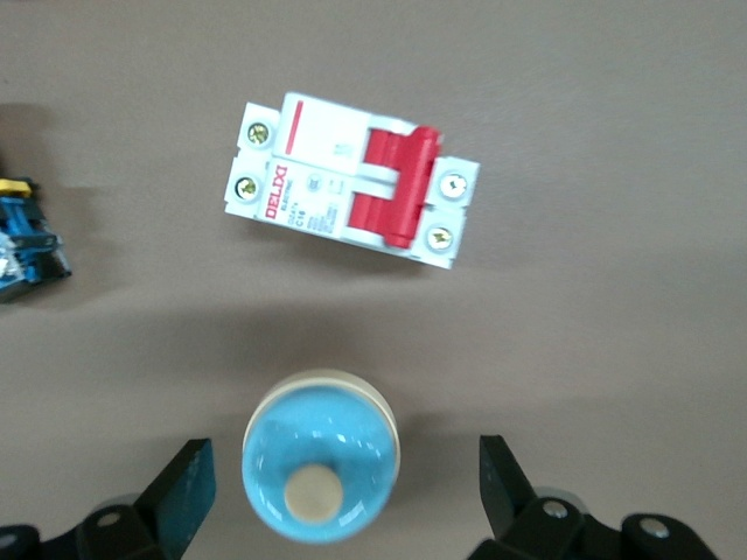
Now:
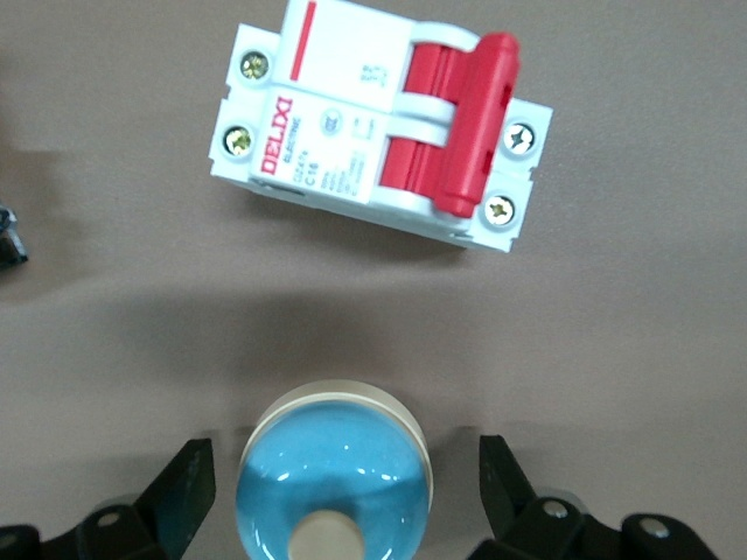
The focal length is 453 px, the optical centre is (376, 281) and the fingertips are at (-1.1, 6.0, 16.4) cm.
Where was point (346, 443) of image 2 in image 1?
[330, 417]
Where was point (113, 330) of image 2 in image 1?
[140, 331]
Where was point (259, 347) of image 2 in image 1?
[259, 343]
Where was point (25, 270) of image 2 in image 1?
[69, 282]
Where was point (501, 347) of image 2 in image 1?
[455, 341]
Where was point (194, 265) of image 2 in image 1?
[206, 277]
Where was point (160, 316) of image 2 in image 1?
[178, 319]
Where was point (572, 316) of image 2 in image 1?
[511, 317]
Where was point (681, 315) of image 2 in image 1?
[599, 316]
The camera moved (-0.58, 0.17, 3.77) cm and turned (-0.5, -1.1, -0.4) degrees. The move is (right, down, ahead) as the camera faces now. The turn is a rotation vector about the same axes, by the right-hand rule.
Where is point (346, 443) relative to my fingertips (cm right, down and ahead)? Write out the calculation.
Match in image 1: (330, 417)
Lens distortion: small
Corrected for the turn = (330, 417) rotated by (0.5, 1.1, 0.4) degrees = (338, 412)
Shift in y = 412 − 443 = -31 px
Pixels from centre = 412 − 281 = 131 px
Depth = (focal length × move down − pixels from centre × move ahead) ÷ shift = (453 × 0.17 − 131 × 3.77) ÷ (-31) = (77.01 − 493.87) ÷ (-31) = -416.86 ÷ (-31) = 13.4 cm
Right of the camera = (x − centre x) × depth ÷ focal length = (346 − 376) × 13.4 ÷ 453 = -0.9 cm
Down from the camera = (y − centre y) × depth ÷ focal length = (443 − 281) × 13.4 ÷ 453 = 4.8 cm
From the fingertips = (right, down, depth) − fingertips = (-0.9, 4.8, 13.4) − (-1.1, 6.0, 16.4) = (0.2, -1.2, -3.0) cm
Between the fingers? maybe
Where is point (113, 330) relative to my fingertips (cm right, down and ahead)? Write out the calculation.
Match in image 1: (140, 331)
Lens distortion: small
Corrected for the turn = (140, 331) rotated by (0.5, 1.1, 0.4) degrees = (151, 325)
Shift in x = 151 − 113 = 38 px
Pixels from centre = 151 − 376 = -225 px
Depth = (focal length × move right − pixels from centre × move ahead) ÷ shift = (453 × (-0.58) − (-225) × 3.77) ÷ 38 = (-262.74 − (-848.25)) ÷ 38 = 585.51 ÷ 38 = 15.4 cm
Right of the camera = (x − centre x) × depth ÷ focal length = (113 − 376) × 15.4 ÷ 453 = -8.9 cm
Down from the camera = (y − centre y) × depth ÷ focal length = (330 − 281) × 15.4 ÷ 453 = 1.7 cm
From the fingertips = (right, down, depth) − fingertips = (-8.9, 1.7, 15.4) − (-1.1, 6.0, 16.4) = (-7.8, -4.3, -1.0) cm
Between the fingers? no
